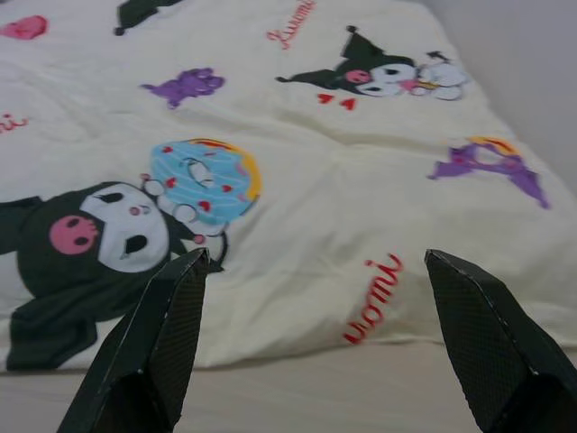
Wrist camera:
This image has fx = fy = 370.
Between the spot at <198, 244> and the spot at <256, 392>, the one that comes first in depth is the spot at <256, 392>.
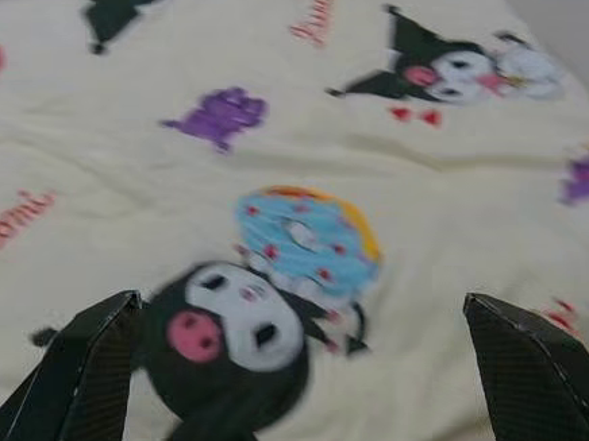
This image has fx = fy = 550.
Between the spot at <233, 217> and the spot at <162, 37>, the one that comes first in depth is the spot at <233, 217>.
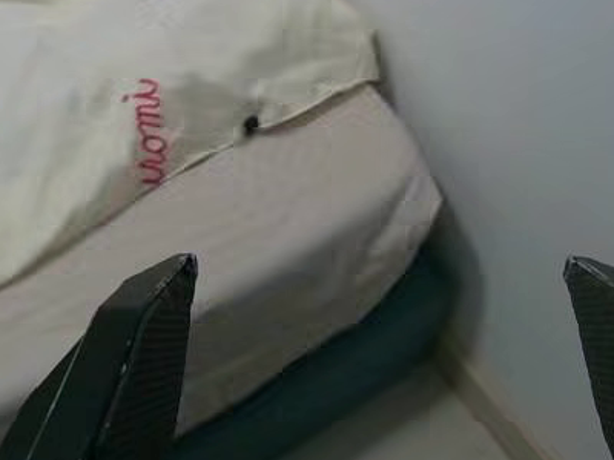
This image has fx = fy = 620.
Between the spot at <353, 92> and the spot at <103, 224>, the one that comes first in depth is the spot at <103, 224>.
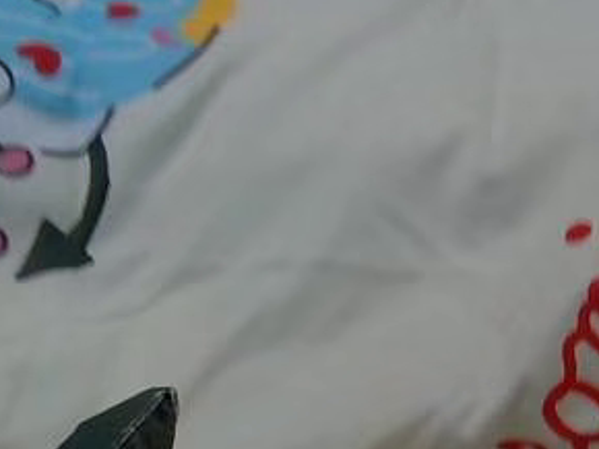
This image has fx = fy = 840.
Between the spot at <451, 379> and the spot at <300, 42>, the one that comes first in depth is the spot at <451, 379>.
